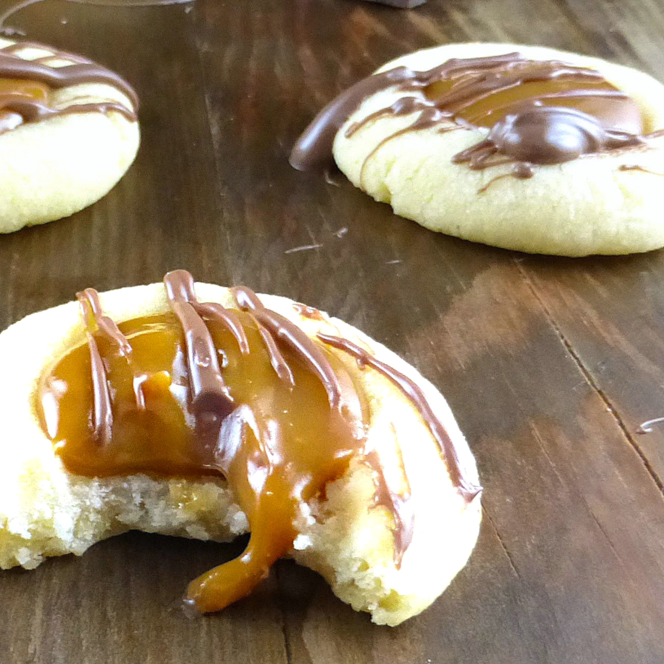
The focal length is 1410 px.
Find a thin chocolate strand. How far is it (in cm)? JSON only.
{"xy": [423, 409], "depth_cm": 15.1}
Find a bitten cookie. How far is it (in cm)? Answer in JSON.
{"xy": [211, 442], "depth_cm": 14.7}
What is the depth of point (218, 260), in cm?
19.2
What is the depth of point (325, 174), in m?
0.210
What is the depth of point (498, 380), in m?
0.174
